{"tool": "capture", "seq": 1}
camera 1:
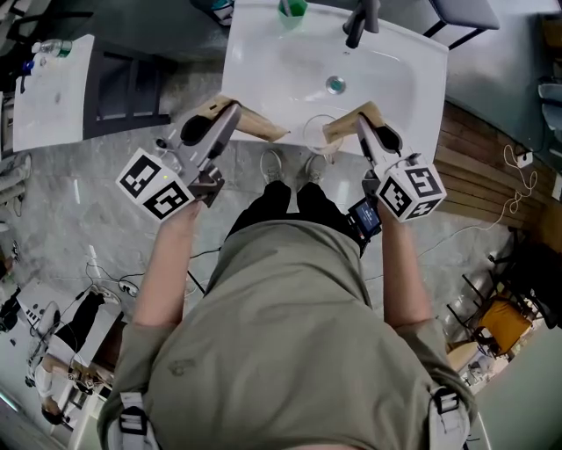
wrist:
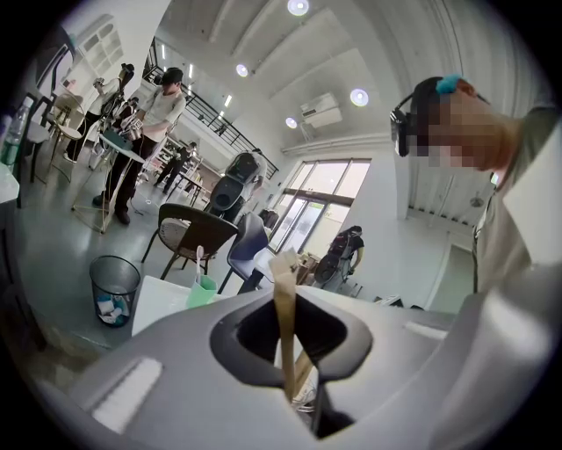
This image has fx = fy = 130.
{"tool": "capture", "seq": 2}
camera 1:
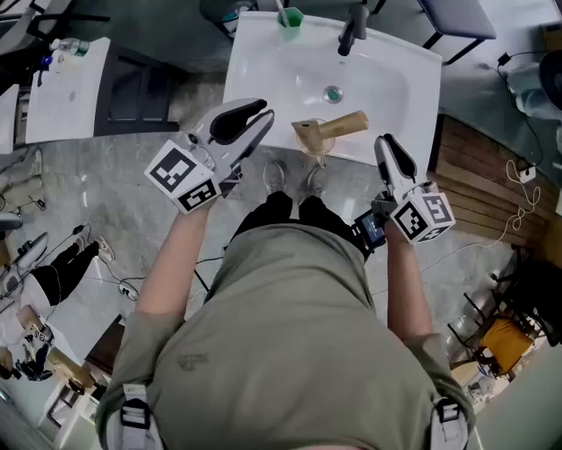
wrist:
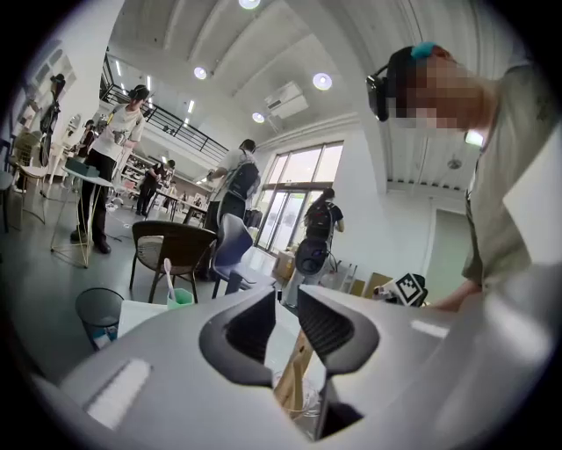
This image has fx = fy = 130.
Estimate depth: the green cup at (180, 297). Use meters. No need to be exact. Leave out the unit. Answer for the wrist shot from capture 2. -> 0.3
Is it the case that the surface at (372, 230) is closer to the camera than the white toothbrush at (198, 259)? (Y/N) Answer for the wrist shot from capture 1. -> N
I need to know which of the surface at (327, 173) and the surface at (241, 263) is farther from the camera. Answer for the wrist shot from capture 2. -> surface at (327, 173)
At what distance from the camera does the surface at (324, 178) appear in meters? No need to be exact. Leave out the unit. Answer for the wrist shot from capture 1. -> 4.6
